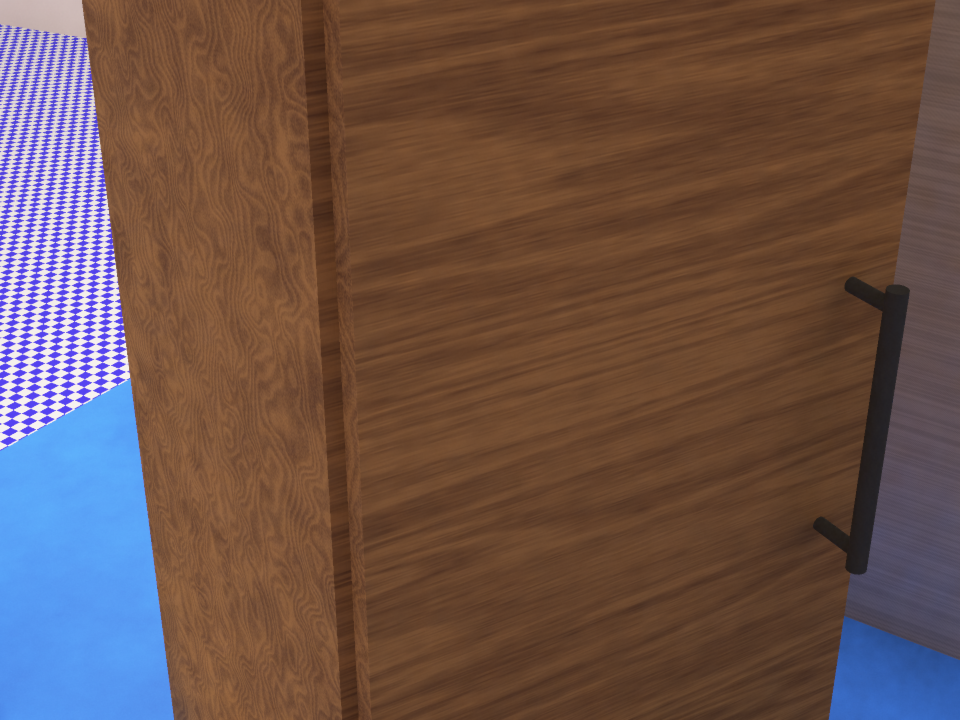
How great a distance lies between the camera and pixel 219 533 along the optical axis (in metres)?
0.80

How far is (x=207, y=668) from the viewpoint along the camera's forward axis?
35.43 inches

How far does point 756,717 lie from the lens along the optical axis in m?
0.84

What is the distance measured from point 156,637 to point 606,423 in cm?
55.4

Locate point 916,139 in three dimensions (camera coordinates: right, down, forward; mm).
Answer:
(275, -139, 954)

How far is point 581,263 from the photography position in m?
0.64

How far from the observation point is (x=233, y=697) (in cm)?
86.3

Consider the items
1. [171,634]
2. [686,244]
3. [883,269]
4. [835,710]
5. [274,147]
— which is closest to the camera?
[274,147]

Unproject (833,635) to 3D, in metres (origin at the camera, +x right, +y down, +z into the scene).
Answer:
(0.198, 0.154, 0.847)

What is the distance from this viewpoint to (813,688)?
85.9cm

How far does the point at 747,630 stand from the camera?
2.636ft

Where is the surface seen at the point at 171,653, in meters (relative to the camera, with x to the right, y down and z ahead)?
(-0.199, 0.189, 0.975)

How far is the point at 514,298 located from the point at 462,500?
95mm

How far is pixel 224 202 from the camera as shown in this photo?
2.171 ft

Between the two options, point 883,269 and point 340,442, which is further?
point 883,269

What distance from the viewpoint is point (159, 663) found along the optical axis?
1.09 metres

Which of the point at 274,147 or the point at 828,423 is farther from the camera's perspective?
the point at 828,423

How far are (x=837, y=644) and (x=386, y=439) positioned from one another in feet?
1.17

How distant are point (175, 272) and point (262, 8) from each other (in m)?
0.22

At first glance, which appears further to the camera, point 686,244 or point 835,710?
point 835,710

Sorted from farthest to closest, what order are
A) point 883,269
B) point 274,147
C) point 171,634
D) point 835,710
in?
point 835,710 > point 171,634 > point 883,269 > point 274,147

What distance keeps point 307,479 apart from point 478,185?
15.6 centimetres

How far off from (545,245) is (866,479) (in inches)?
9.12
